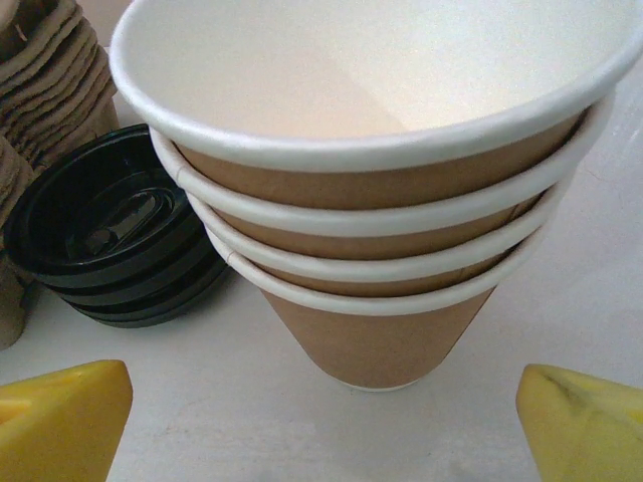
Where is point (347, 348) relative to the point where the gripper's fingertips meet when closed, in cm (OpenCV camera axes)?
(0.6, -0.5, 0.9)

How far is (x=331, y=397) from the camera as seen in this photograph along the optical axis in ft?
0.51

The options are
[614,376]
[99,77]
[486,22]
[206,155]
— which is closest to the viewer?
[206,155]

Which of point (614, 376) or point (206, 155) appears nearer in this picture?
point (206, 155)

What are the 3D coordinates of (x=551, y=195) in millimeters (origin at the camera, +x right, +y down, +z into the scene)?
(41, -8, 69)

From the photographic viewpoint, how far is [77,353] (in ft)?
0.59

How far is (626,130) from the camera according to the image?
8.91 inches

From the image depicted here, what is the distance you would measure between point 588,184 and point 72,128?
0.28 m

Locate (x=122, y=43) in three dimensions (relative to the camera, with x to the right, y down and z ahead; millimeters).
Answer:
(-35, -35, 68)

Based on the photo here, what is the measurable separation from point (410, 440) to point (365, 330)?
0.08 meters

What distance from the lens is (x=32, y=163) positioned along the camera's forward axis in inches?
7.93

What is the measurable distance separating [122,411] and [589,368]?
0.16m

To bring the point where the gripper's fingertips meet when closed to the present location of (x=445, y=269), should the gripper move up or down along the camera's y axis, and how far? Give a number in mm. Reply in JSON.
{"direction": "up", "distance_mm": 29}

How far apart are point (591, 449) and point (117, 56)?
108mm

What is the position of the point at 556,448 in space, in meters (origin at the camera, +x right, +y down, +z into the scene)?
(0.049, 0.043, 0.081)

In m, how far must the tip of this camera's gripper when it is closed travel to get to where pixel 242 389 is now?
0.08

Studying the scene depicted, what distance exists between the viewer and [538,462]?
0.09 m

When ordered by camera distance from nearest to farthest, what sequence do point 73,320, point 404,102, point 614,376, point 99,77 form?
point 404,102, point 614,376, point 73,320, point 99,77

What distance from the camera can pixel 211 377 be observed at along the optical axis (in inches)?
6.51

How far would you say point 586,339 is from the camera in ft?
0.51

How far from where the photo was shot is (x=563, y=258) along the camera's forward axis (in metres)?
0.18

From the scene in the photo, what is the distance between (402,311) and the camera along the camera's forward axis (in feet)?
0.25

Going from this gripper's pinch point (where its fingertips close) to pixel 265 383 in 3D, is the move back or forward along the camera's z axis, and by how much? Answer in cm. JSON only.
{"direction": "forward", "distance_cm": 6.7}

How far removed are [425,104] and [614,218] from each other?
136 millimetres

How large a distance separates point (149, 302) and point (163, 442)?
55mm

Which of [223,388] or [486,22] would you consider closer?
[486,22]

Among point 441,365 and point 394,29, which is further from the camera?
point 441,365
